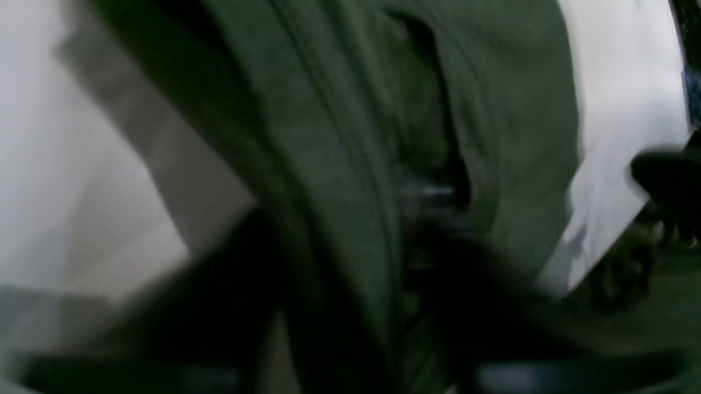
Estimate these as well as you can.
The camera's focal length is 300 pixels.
Q: Determine the distance from the point at [97, 135] to the point at [157, 227]. In inches, please. Reply in plain English.
A: It comes to 1.0in.
Q: Please estimate how far the point at [17, 36] lies from the point at [64, 45]. In inches, please. Reply in plain English.
A: The distance is about 0.3in.
Q: How far away from the viewer does the point at [64, 45] sit, in inches? Reply in plain English.
A: Looks like 2.7in.
Q: What's the camera's distance to the point at [97, 135], in inches? Reply in plain English.
A: That's 2.9in.
Q: What's the camera's distance to the point at [17, 36], in inches? Reply in plain English.
A: About 2.6in.
Q: What's the depth to the point at [157, 227], in inches? Reply in plain English.
A: About 3.0in from the camera.
